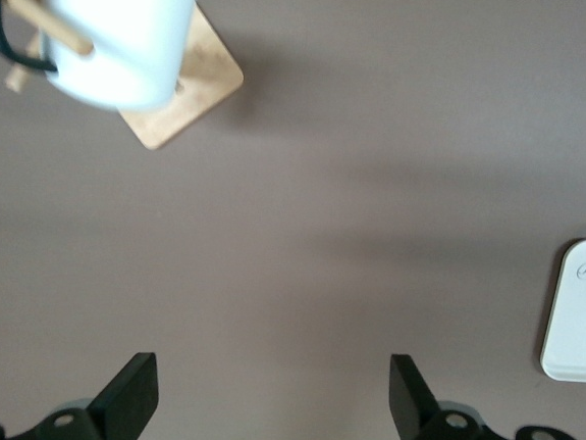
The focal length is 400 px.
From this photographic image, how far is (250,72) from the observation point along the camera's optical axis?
510mm

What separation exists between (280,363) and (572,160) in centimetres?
50.2

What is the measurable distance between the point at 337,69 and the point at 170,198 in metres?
0.281

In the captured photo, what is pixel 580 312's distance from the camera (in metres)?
0.568

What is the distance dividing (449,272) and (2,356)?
687mm

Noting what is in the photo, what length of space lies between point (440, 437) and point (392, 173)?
18.24 inches

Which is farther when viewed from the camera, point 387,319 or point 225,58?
point 387,319

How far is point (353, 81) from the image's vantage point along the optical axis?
1.672 ft

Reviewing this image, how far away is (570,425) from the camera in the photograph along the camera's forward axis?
61.2cm

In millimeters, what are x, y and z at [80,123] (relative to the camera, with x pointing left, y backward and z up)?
(283, -528, 129)

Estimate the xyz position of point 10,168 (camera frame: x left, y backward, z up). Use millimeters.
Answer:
(387, -543, 70)

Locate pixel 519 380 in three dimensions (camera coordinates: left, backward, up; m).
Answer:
(-0.350, -0.597, -0.248)

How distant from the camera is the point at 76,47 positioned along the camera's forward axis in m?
0.193

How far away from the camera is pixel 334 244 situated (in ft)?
1.826

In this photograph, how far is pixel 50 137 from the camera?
0.533 m

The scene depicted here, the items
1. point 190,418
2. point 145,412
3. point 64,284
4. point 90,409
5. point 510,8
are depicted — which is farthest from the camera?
point 190,418

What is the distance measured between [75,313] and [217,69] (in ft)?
1.344

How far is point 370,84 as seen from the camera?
51.0 cm

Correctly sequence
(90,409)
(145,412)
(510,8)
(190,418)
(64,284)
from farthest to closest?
1. (190,418)
2. (64,284)
3. (510,8)
4. (145,412)
5. (90,409)

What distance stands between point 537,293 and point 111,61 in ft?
1.987

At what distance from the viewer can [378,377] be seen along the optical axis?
0.600m

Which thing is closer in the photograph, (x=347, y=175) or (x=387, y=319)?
(x=347, y=175)

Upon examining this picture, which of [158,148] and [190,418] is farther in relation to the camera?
[190,418]
